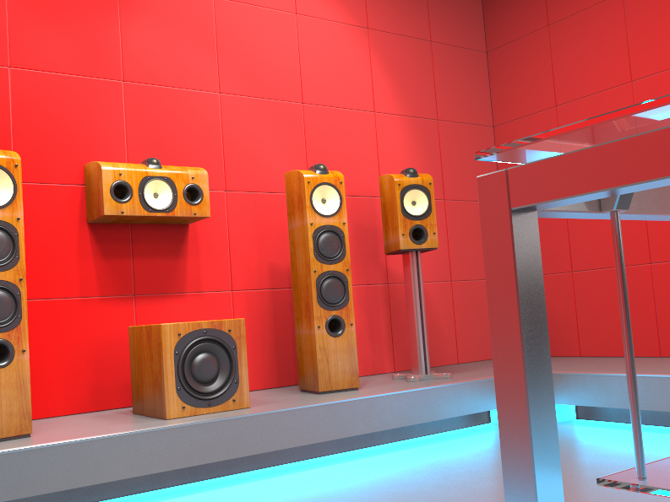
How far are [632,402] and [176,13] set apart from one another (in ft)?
11.7

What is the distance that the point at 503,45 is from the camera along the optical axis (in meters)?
4.87

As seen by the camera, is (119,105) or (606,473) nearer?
(606,473)

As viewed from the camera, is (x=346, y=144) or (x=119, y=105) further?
(x=346, y=144)

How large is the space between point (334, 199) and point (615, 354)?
6.35ft

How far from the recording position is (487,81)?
16.2 feet

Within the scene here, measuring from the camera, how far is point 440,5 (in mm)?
4775

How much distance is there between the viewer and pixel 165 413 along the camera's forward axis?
2782mm

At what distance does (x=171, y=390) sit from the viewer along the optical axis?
2797 millimetres

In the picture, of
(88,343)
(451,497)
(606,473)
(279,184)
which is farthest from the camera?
(279,184)

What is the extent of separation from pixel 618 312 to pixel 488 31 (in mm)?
2023

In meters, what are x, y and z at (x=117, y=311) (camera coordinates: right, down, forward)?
(-0.98, 0.27, 3.33)

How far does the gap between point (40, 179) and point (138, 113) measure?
1.85 ft

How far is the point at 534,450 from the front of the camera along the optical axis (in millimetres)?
431

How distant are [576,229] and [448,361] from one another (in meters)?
1.08

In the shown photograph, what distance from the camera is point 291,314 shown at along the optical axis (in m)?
3.87

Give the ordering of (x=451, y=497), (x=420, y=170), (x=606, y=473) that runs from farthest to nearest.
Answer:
(x=420, y=170) > (x=606, y=473) > (x=451, y=497)

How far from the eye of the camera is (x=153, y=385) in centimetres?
287

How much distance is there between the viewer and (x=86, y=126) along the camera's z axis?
11.0 ft

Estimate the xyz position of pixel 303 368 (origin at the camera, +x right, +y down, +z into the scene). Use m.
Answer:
(-0.15, 0.54, 3.46)

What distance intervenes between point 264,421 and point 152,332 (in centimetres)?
55

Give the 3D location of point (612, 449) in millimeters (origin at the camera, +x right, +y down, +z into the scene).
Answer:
(1078, 773, 2933)

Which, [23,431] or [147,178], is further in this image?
[147,178]
